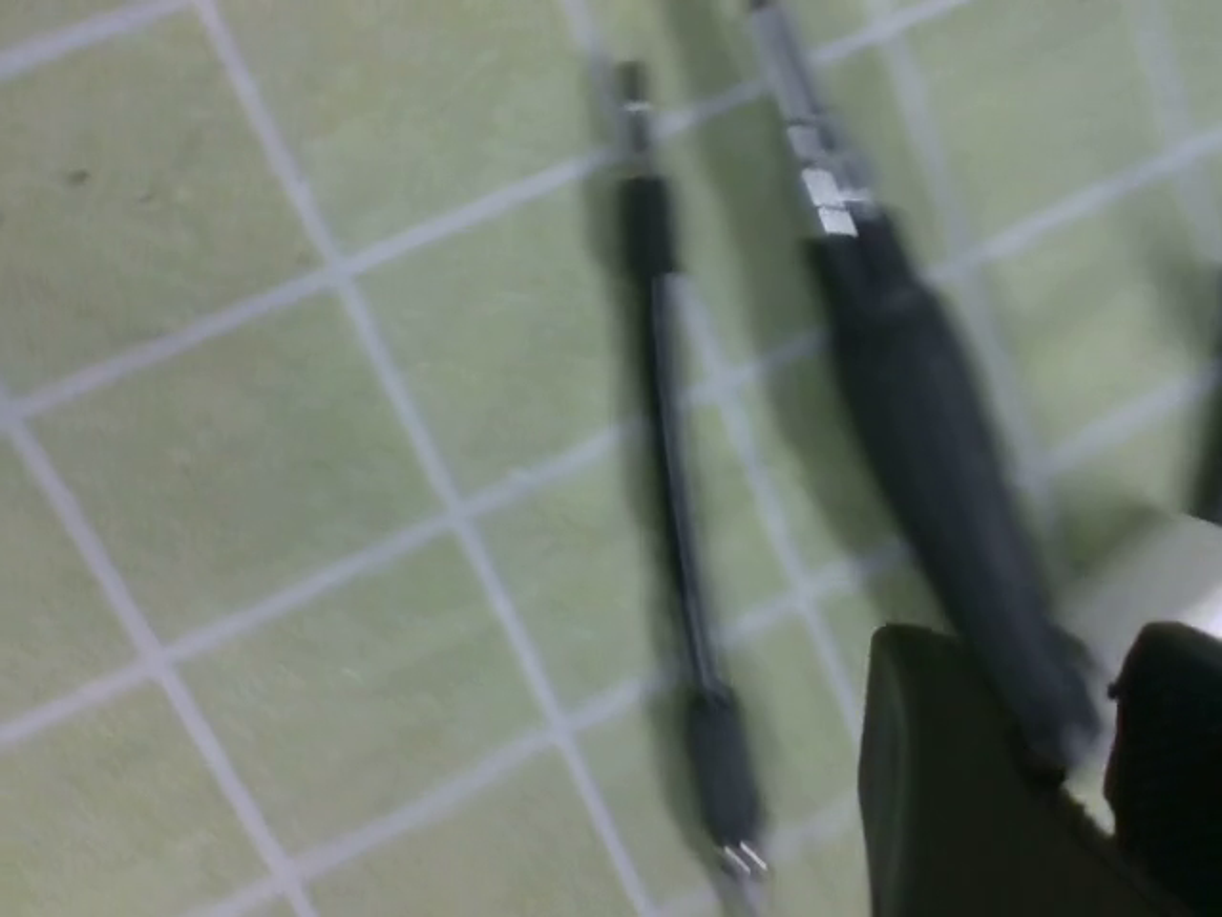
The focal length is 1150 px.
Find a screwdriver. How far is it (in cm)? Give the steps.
Location: (905, 381)
Edge pixels: (848, 408), (968, 363)
Size in the image = sqrt((968 - 848)^2 + (408 - 363)^2) = 128 px
Actual size: about 1.9 cm
Depth = focal length * actual size / size in the image = 1150 * 1.9 / 128 = 17.1 cm
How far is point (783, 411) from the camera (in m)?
0.191
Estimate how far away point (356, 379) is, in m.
0.170
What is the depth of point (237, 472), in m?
0.167
